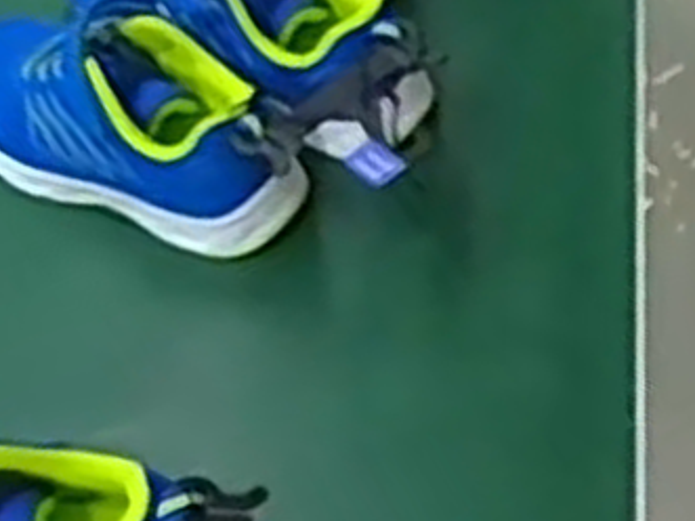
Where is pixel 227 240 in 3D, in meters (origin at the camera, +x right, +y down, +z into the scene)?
(-0.054, -0.009, 0.767)

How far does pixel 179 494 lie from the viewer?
23.51 inches

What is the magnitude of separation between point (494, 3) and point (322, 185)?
5.58 inches

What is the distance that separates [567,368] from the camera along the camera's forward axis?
68.7 cm

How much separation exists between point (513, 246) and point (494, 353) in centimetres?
6.2

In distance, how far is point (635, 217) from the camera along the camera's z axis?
0.725 metres

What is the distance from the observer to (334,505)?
66.0 cm

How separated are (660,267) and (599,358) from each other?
0.157 ft

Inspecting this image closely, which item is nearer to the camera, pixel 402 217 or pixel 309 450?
pixel 309 450

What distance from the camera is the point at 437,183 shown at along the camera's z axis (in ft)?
2.549

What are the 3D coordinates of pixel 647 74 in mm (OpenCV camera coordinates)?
(143, -89, 775)

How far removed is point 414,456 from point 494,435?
34 mm

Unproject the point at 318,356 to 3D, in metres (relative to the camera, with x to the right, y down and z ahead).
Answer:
(-0.012, 0.042, 0.725)

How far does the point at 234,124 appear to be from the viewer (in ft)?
2.395

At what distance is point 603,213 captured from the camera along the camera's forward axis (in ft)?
2.417

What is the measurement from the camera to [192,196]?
748mm

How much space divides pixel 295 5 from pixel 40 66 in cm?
12.6

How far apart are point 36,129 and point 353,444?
22.5 cm

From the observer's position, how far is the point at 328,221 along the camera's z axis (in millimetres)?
781
